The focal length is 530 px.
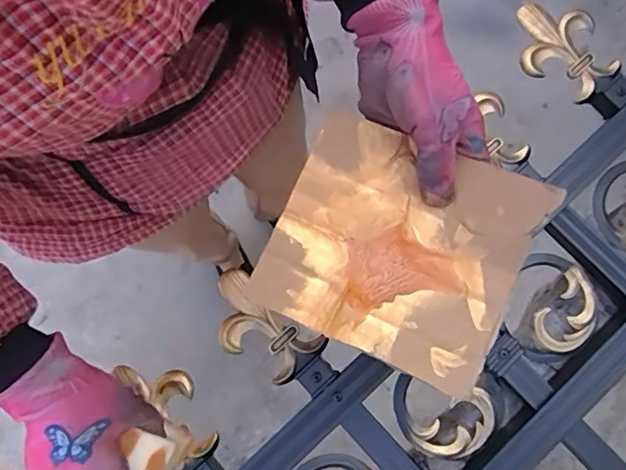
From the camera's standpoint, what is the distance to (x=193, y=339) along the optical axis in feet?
3.993

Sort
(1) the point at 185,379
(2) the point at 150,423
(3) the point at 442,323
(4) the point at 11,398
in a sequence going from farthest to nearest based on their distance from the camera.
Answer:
1. (1) the point at 185,379
2. (2) the point at 150,423
3. (4) the point at 11,398
4. (3) the point at 442,323

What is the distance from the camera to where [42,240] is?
0.494m

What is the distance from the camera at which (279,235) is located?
0.344 metres

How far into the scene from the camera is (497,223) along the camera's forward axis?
32.8 cm

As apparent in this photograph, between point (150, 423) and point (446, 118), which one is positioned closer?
point (446, 118)

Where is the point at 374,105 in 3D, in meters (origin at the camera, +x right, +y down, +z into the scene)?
(0.039, -0.082, 0.336)

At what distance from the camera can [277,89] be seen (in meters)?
0.468

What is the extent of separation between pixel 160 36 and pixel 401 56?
12.8cm

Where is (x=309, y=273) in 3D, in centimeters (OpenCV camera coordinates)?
(-0.2, 2.4, 34.0)

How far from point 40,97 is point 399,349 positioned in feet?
0.779

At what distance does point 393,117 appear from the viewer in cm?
32.4

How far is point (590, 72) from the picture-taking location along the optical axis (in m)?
0.519

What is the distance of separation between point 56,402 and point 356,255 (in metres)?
0.242

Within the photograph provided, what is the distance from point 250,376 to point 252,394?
40mm

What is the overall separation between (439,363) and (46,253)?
38.2 centimetres

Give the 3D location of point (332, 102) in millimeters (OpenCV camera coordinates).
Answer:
(49, -317, 1271)

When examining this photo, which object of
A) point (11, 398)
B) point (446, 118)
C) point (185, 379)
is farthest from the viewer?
point (185, 379)

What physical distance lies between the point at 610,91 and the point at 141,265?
3.366ft

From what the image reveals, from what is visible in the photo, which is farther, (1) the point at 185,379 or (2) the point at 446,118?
(1) the point at 185,379

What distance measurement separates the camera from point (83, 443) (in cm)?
38.8

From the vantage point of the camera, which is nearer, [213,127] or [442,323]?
[442,323]

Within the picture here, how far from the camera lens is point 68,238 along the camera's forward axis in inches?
19.39
